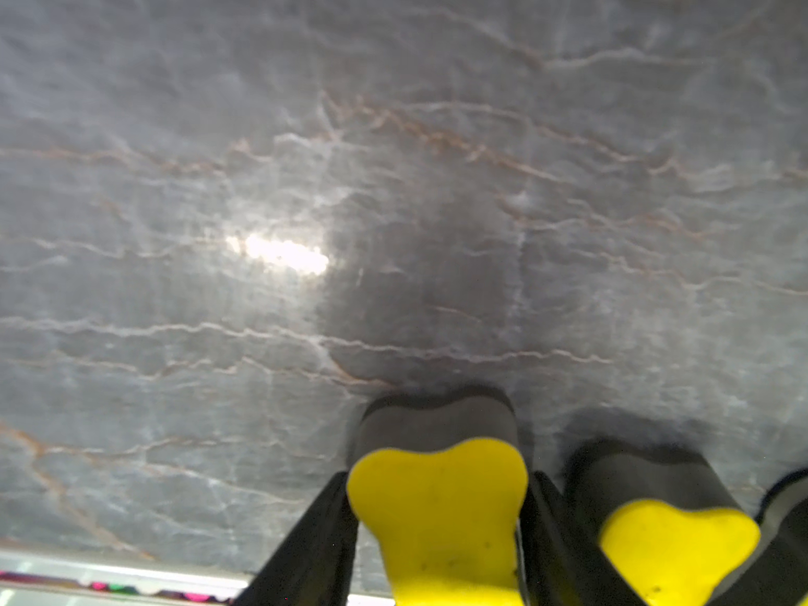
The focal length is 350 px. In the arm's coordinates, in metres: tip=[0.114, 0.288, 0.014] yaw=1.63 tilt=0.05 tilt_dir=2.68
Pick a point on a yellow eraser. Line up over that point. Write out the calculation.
Yellow eraser: pixel (442, 538)
Spot straight below the gripper: (437, 496)
Gap right in the picture: about 0.000 m
Gap up in the picture: about 0.008 m, after correcting for the viewing angle (in raw pixels, the point is below the landing spot)
Picture right, in the arm's axes = (cos(yaw), sin(yaw)) = (cos(1.63), sin(1.63)) = (-0.059, 0.998)
Picture up, in the arm's axes = (-sin(yaw), cos(yaw)) = (-0.998, -0.059)
Move = gap right * picture right + gap up * picture up = 0.000 * (-0.059, 0.998) + 0.008 * (-0.998, -0.059) = (-0.008, 0.000) m
Target = tip + move = (0.114, 0.288) + (-0.008, 0.000) = (0.106, 0.288) m
Length of the move = sqrt((-0.008)^2 + 0.000^2) = 0.008 m
Already lined up (within 0.02 m)? 0.008 < 0.02, so yes
